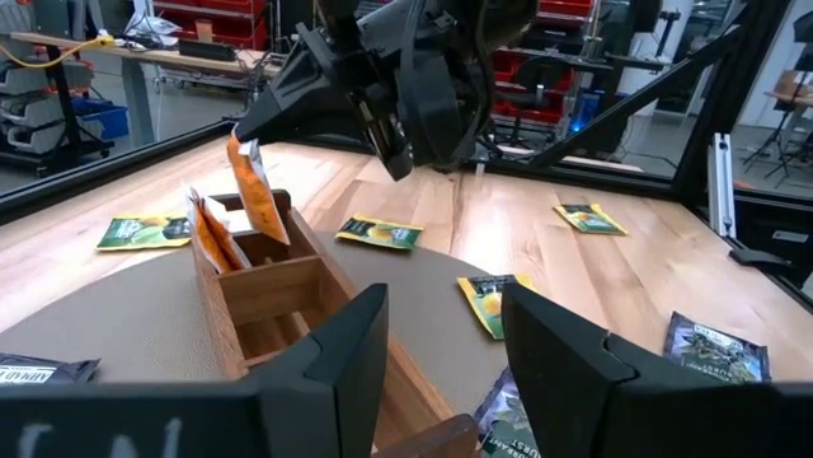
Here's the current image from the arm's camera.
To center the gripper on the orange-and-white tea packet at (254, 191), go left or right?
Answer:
left
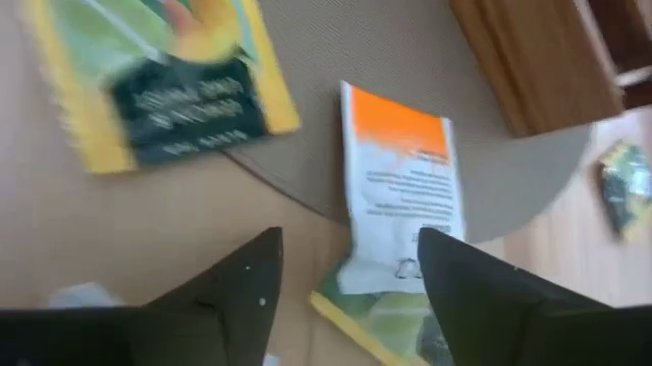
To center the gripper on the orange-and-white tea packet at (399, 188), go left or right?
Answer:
right
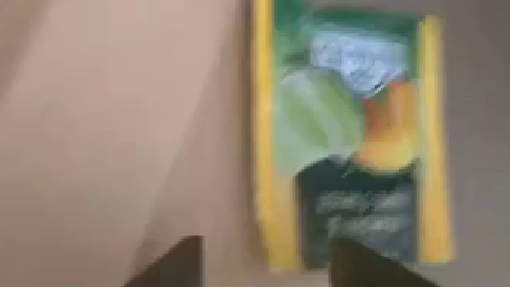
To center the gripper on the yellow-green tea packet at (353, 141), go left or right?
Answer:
right
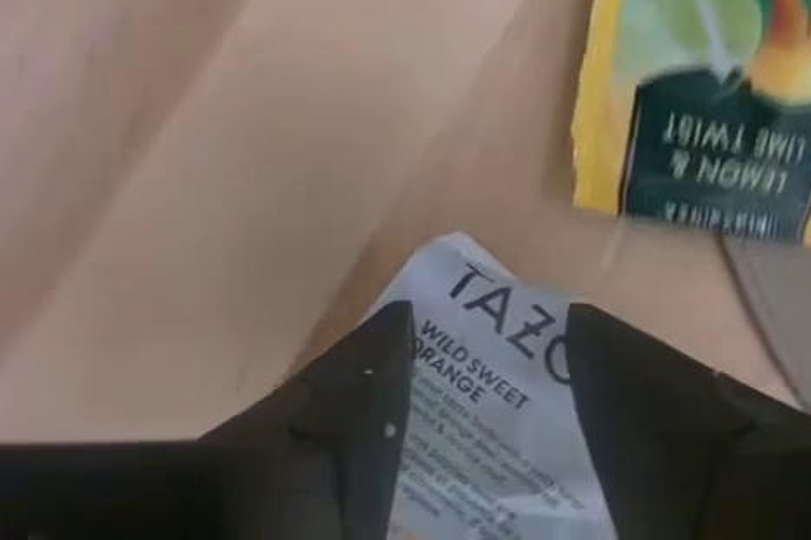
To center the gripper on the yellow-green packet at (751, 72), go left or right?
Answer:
right
